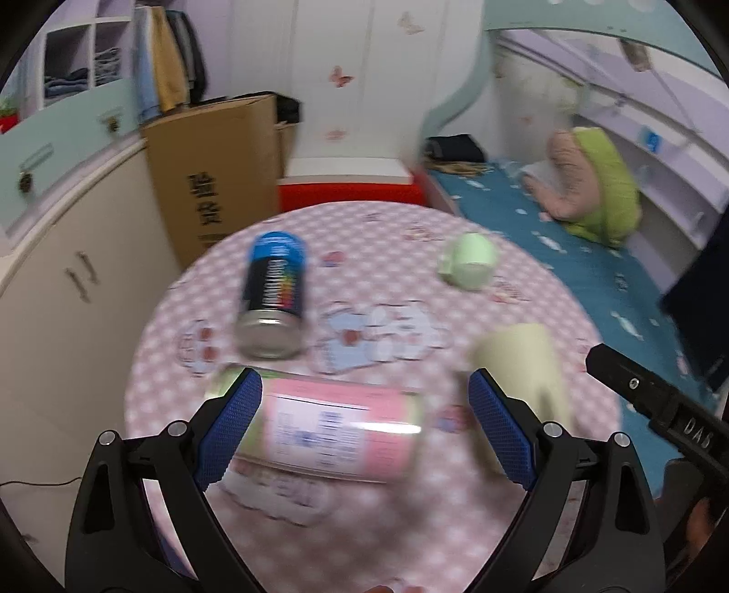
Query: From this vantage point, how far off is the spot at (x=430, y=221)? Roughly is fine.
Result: 0.44 m
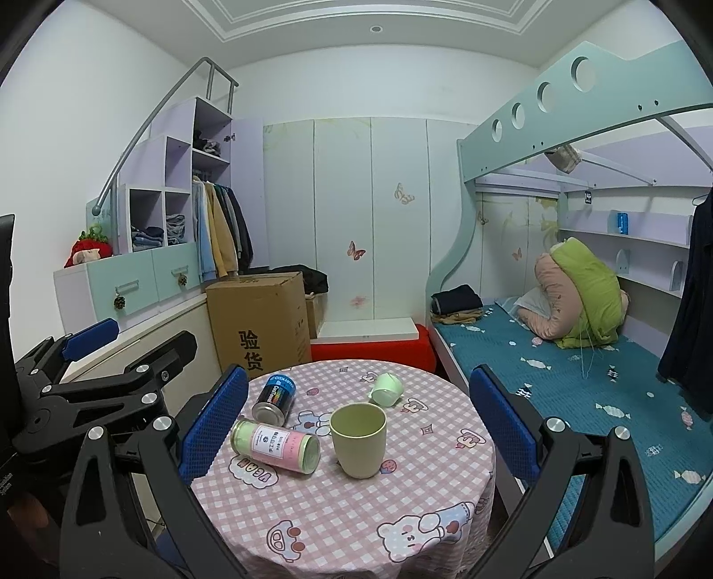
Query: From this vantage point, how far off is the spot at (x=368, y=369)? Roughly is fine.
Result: 0.69 m
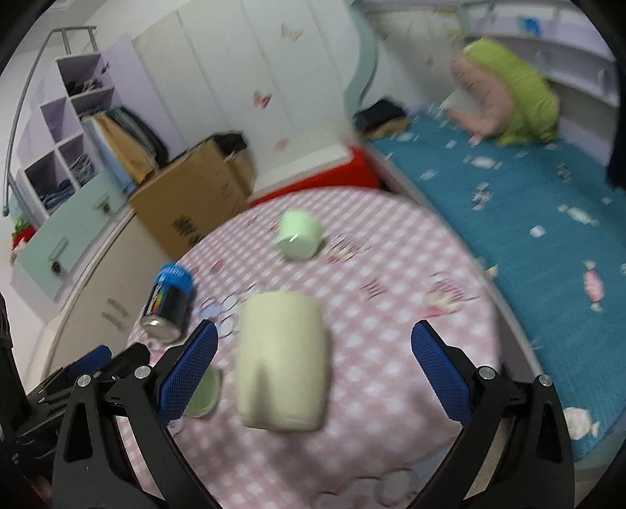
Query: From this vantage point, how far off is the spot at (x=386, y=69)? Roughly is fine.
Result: 1.23 m
